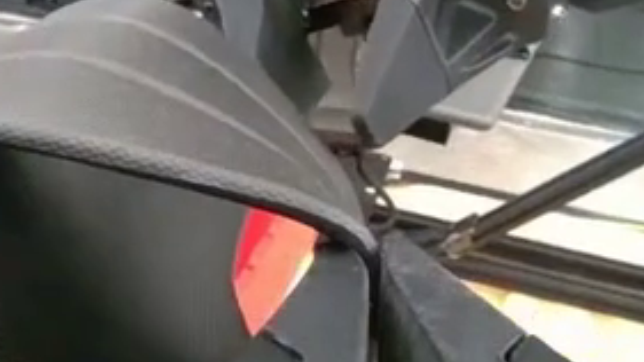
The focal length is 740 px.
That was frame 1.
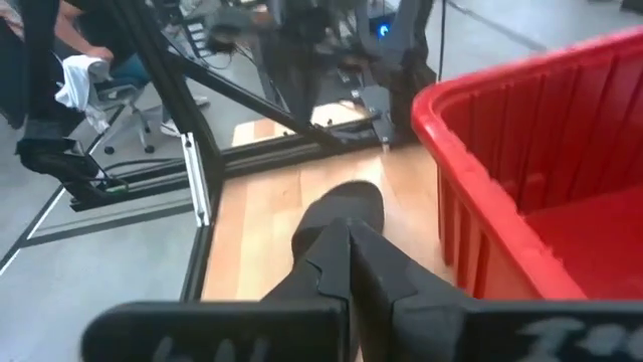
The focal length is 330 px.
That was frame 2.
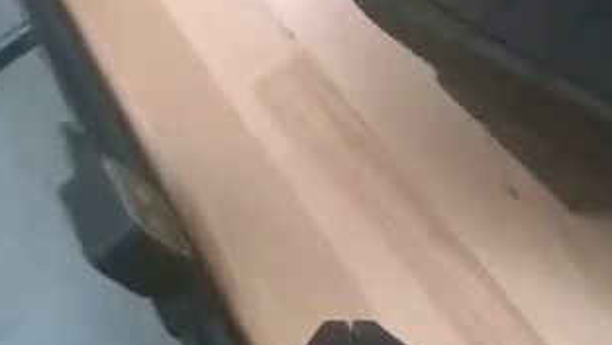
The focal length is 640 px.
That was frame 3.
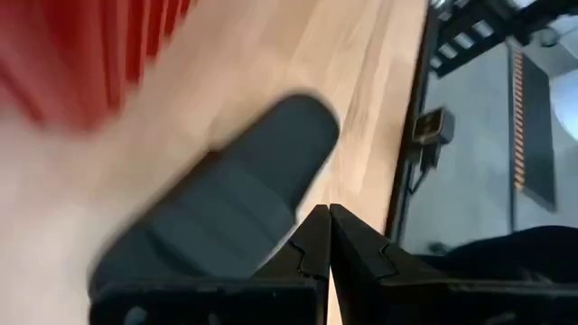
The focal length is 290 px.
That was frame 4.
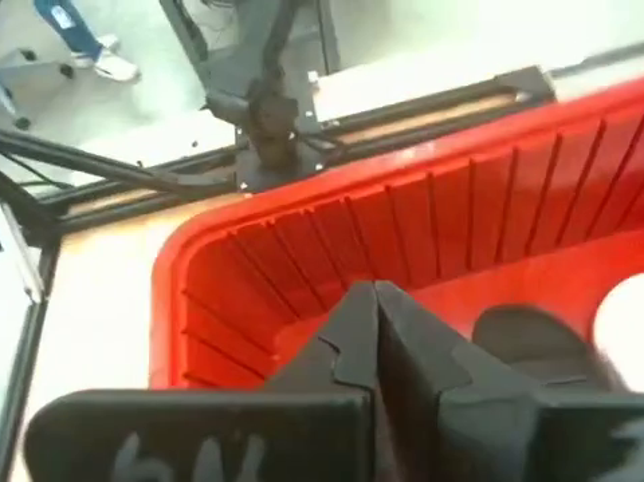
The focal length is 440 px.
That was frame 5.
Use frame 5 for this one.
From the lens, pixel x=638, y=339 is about 0.351 m away.
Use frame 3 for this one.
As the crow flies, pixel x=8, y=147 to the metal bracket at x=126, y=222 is 1.447 m.
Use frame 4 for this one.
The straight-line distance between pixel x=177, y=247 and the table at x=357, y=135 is 0.264 m.
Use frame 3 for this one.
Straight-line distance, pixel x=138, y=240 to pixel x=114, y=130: 0.115 m.
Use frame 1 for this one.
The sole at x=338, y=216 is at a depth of 0.101 m.
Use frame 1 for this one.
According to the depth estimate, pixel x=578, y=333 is 0.685 m from the camera.
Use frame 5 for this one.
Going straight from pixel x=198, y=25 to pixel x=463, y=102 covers 1.841 m.
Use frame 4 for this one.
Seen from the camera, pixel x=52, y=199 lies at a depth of 0.218 m.
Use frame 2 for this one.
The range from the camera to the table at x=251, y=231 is 0.489 m.
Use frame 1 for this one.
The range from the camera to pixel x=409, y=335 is 0.080 m.
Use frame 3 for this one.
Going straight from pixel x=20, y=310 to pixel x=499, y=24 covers 1.320 m.
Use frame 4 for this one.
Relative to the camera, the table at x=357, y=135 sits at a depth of 0.385 m.
